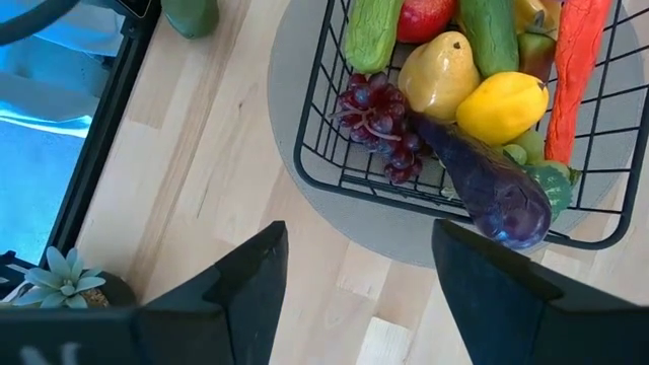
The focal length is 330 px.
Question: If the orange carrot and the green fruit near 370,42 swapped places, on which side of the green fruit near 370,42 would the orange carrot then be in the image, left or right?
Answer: left

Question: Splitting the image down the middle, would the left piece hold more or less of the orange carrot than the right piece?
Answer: less

